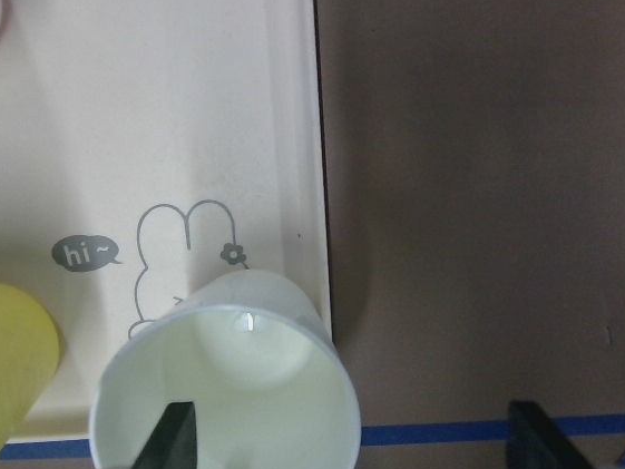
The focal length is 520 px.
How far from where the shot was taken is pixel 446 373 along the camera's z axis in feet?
0.780

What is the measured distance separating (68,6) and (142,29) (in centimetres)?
3.0

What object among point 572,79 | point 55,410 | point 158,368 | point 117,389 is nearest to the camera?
point 117,389

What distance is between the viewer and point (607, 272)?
0.230 m

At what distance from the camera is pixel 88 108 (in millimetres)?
212

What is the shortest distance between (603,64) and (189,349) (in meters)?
0.213

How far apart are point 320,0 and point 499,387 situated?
0.188 metres

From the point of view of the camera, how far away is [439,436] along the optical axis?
9.57 inches

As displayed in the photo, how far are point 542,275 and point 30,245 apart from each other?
0.224 m

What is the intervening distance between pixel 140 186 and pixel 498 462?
0.682ft

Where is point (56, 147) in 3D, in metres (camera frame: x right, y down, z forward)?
(-0.106, -0.036, 0.215)

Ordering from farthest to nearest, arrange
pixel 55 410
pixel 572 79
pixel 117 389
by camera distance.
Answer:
pixel 55 410 > pixel 572 79 > pixel 117 389

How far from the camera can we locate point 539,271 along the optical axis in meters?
0.229

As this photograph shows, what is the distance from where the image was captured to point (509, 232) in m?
0.226

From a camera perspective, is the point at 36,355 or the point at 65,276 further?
the point at 65,276

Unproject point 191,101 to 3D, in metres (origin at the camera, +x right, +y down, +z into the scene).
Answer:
(-0.050, -0.055, 0.212)

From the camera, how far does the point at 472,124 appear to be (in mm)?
217

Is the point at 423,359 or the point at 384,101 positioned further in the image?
the point at 423,359

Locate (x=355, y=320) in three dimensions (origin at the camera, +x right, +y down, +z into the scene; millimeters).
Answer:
(20, 39, 232)

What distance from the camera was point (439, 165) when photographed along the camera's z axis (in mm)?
220

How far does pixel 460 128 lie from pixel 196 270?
12.8 centimetres

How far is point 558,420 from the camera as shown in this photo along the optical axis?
0.796ft
